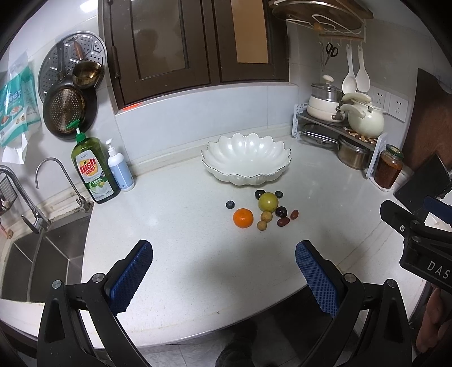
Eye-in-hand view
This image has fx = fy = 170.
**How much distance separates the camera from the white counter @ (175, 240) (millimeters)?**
~379 millimeters.

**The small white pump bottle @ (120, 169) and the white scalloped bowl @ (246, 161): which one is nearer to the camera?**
The small white pump bottle.

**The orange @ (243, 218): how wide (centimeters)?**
~4.6 centimeters.

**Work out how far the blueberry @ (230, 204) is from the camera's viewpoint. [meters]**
~0.439 meters.

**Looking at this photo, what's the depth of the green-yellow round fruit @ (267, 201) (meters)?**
~0.397 meters.

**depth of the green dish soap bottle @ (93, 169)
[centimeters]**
~42.8 centimeters.

